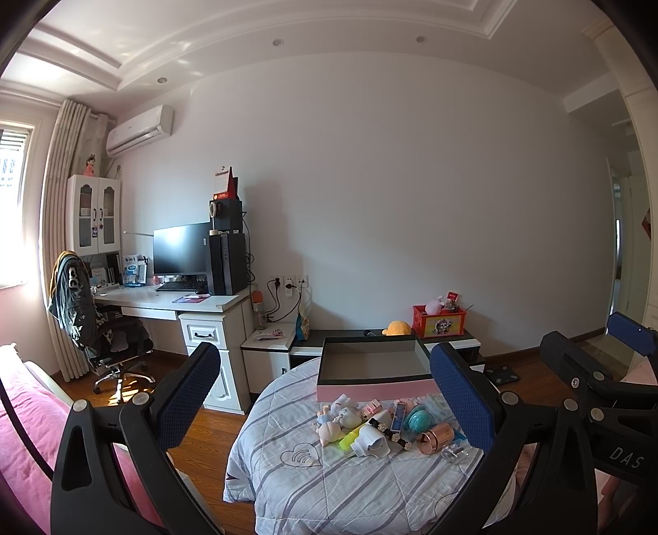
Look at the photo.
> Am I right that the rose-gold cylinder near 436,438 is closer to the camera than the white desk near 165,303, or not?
Yes.
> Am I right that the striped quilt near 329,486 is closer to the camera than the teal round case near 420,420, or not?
Yes.
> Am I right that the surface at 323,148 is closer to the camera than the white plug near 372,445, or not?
No.
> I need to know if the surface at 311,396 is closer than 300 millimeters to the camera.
No.
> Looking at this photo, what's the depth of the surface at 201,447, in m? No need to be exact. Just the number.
1.01
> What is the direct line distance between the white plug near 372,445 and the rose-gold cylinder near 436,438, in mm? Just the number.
108
